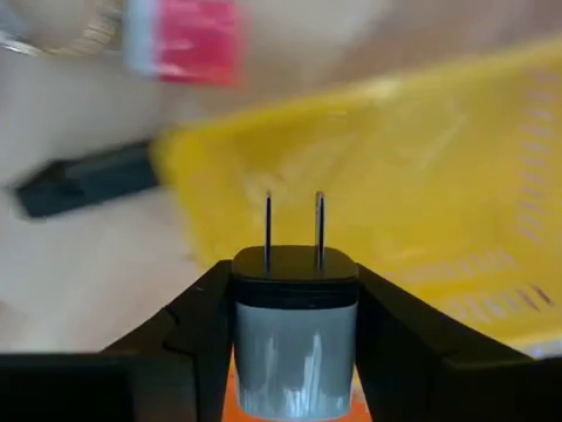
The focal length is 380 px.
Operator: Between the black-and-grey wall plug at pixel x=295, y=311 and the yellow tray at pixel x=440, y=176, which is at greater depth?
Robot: The yellow tray lies farther out.
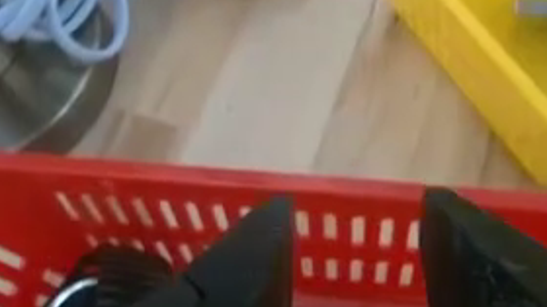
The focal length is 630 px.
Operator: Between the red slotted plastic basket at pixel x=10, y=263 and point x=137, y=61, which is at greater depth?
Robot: Point x=137, y=61 lies farther out.
